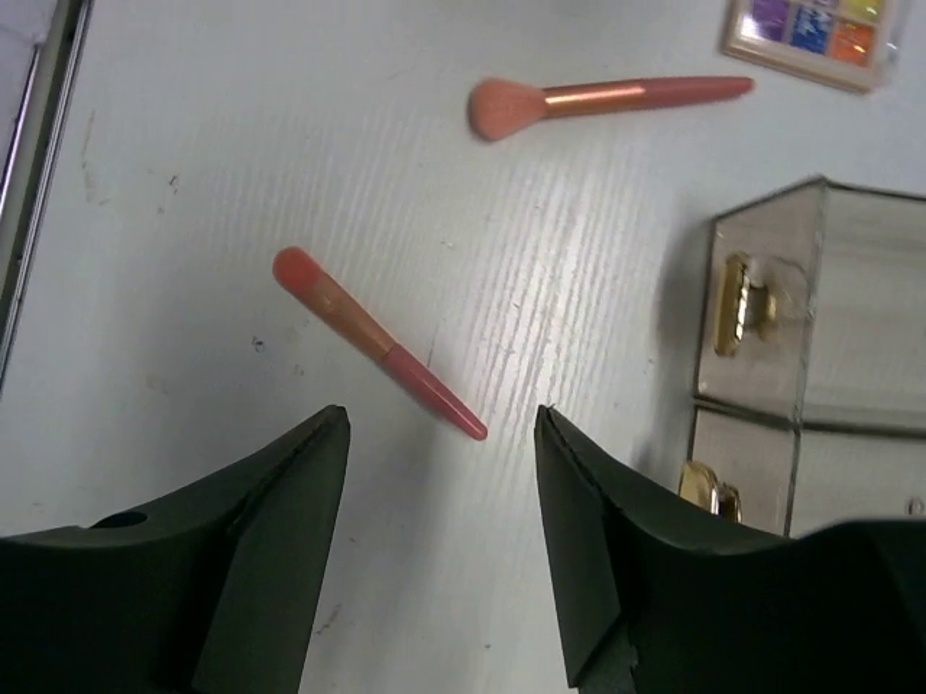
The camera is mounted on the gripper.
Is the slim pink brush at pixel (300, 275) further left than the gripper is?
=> yes
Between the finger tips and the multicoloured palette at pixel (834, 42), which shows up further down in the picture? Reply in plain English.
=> In the picture, the finger tips appear further down.
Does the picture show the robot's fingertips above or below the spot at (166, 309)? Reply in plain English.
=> The robot's fingertips appear below the spot at (166, 309) in the picture.
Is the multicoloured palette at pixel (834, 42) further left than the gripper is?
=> no
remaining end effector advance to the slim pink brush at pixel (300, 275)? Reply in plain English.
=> 8 cm.
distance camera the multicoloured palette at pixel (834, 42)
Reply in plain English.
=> I'd say 24 cm.
